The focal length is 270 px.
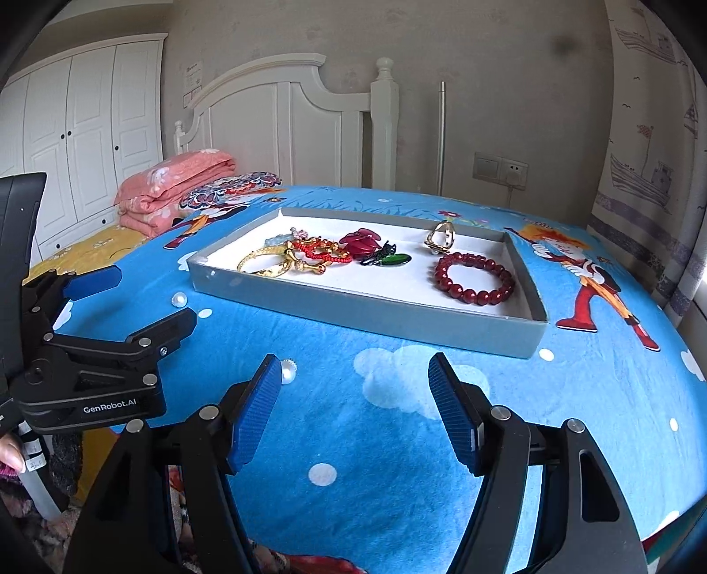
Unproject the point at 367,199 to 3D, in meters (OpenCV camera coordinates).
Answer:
(0.022, -0.174, 0.493)

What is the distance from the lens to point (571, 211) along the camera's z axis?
0.62 metres

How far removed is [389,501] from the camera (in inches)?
3.57

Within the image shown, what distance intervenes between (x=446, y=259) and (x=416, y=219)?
7.6cm

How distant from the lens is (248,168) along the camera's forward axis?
3.736ft

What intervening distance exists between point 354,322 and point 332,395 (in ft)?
0.18

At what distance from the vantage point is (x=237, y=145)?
3.640 feet

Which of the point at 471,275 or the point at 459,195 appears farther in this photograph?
the point at 459,195

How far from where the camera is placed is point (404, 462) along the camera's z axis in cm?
10.7

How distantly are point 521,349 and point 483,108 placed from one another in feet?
2.65

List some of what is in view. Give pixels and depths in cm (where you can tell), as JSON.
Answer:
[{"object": "red bead bracelet", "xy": [475, 278]}, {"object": "ring", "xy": [441, 237]}, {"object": "grey tray", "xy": [354, 311], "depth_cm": 17.8}, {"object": "gold bangle", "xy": [261, 263]}]

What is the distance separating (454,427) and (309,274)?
0.640ft

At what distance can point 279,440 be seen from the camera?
11.7 centimetres

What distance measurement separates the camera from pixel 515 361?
15.6 cm

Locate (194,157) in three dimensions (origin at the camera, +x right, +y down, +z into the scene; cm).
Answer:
(-73.0, -60.8, 96.8)

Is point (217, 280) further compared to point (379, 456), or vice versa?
point (217, 280)

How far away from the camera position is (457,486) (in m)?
0.09

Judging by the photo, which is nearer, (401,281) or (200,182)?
(401,281)
